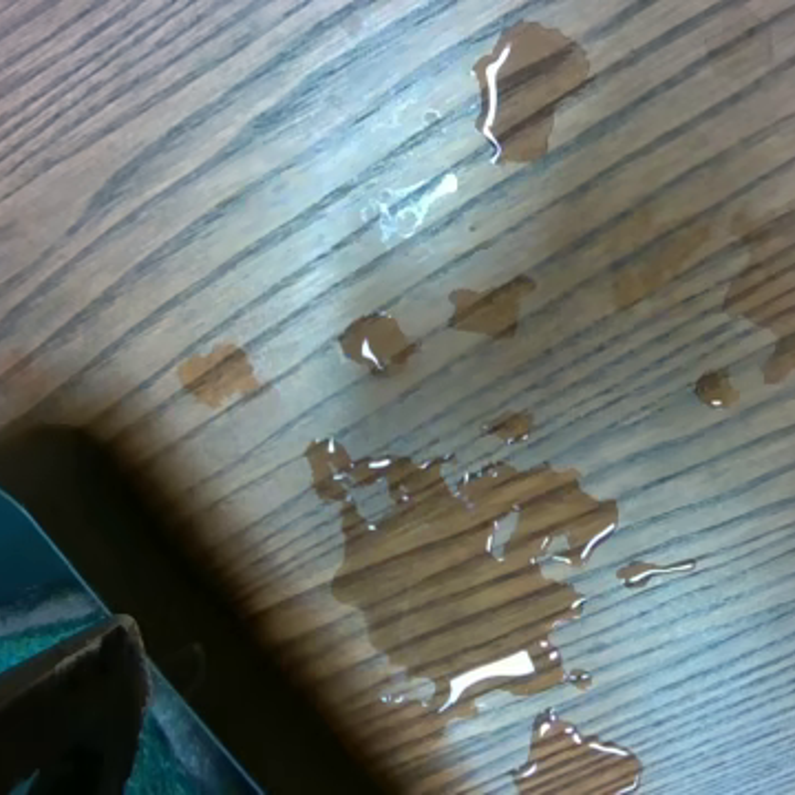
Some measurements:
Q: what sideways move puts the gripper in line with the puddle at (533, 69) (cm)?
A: Right 1.0 centimeters.
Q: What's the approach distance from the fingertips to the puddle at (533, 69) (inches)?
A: Roughly 4.2 inches.
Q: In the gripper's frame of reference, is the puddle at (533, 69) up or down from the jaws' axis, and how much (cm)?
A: Up 7.1 centimeters.
